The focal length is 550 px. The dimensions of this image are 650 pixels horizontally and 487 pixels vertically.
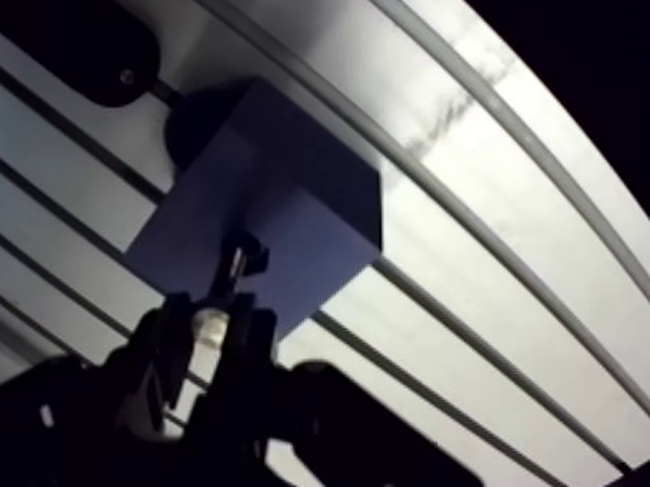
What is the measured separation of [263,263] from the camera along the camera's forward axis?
209 millimetres

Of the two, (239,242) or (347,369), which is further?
(347,369)

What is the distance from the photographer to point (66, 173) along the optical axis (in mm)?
274

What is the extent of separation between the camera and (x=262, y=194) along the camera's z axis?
194mm

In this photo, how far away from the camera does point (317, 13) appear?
223 millimetres

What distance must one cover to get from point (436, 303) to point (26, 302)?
0.263 metres

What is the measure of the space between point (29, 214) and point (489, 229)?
261 millimetres

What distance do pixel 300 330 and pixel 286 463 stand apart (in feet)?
0.420

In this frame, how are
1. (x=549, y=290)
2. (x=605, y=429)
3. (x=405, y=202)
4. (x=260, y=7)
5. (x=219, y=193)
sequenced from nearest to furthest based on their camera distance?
(x=219, y=193), (x=260, y=7), (x=405, y=202), (x=549, y=290), (x=605, y=429)

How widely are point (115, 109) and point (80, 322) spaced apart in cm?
15.2

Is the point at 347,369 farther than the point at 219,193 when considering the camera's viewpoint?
Yes

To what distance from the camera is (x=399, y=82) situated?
237mm

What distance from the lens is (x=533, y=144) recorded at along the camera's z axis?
25.1 centimetres

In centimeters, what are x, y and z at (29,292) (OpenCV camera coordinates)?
(-19.4, 3.1, 32.1)

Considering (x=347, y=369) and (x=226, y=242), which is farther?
(x=347, y=369)

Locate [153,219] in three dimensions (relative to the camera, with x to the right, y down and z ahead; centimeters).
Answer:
(-6.5, -0.9, 20.1)

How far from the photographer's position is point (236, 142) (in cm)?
18.5

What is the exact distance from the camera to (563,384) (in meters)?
0.324

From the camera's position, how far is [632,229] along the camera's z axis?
0.263 m

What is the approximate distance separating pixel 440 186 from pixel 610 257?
0.350ft

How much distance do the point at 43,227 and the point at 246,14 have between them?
0.567 feet

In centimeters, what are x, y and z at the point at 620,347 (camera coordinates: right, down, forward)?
(18.7, 6.4, 30.5)

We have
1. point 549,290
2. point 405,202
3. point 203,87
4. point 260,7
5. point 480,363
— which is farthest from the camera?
point 480,363
